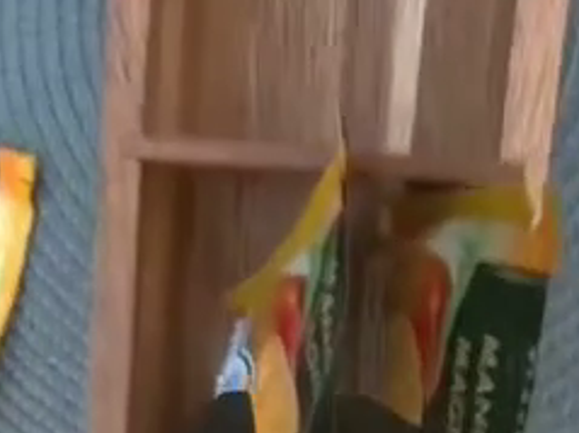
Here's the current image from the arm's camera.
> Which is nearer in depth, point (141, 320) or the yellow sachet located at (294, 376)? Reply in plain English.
Of point (141, 320) and the yellow sachet located at (294, 376), the camera is closer to the yellow sachet located at (294, 376).
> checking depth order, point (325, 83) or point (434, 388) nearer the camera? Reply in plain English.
Looking at point (325, 83) and point (434, 388), the camera sits closer to point (434, 388).
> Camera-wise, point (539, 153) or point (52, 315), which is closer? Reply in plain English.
Out of point (539, 153) and point (52, 315), closest to the camera is point (539, 153).
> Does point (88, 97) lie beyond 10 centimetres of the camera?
Yes.
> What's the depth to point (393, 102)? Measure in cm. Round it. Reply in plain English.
Point (393, 102) sits 18 centimetres from the camera.
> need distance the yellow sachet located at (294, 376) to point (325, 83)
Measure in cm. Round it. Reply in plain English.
Straight-line distance, the yellow sachet located at (294, 376) to point (325, 83): 9 centimetres.
